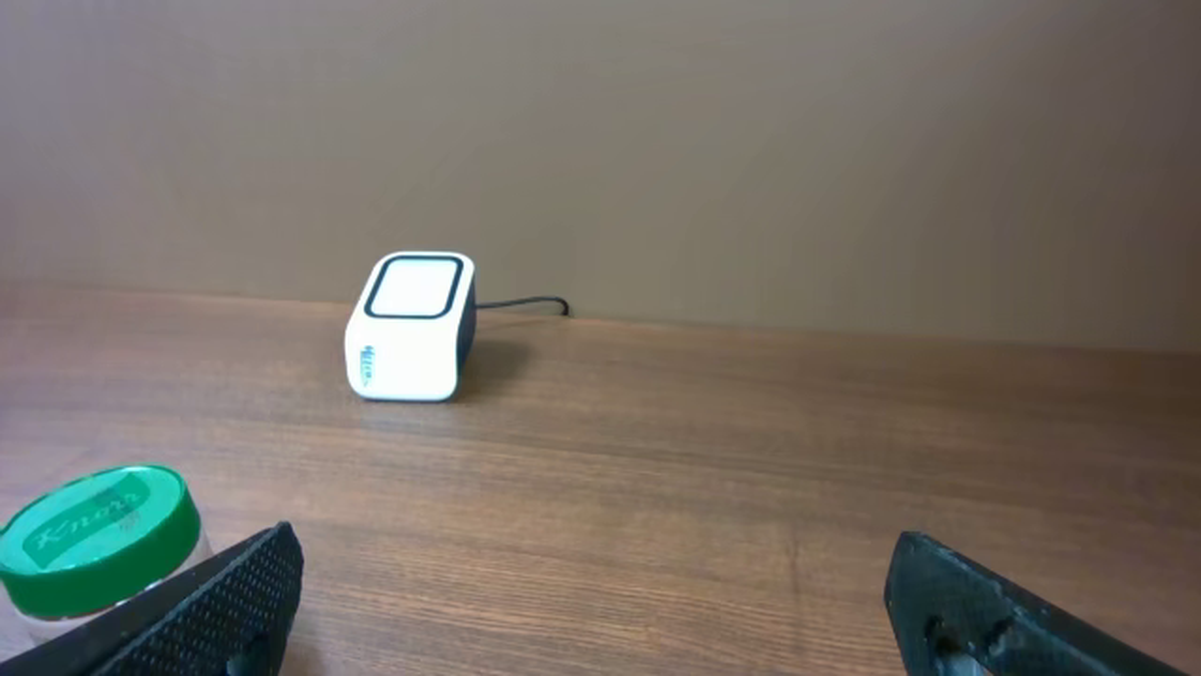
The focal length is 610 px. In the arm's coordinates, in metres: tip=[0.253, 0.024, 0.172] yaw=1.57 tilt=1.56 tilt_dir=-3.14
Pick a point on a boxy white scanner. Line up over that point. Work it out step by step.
Boxy white scanner: pixel (410, 327)
Where the gripper would land: below the image
Error right in the image ≈ -0.147 m
Error up in the image ≈ 0.364 m
Image right, in the arm's axes = (cos(yaw), sin(yaw)) = (cos(1.57), sin(1.57)) = (0.001, 1.000)
Image up, in the arm's axes = (-sin(yaw), cos(yaw)) = (-1.000, 0.001)
Move = error right × image right + error up × image up = -0.147 × (0.001, 1.000) + 0.364 × (-1.000, 0.001) = (-0.364, -0.147) m
New position = tip + move = (0.253, 0.024) + (-0.364, -0.147) = (-0.111, -0.123) m
Length of the move = √((-0.364)² + (-0.147)²) = 0.393 m
Already lined up (within 0.02 m)? 0.393 ≥ 0.02, so no
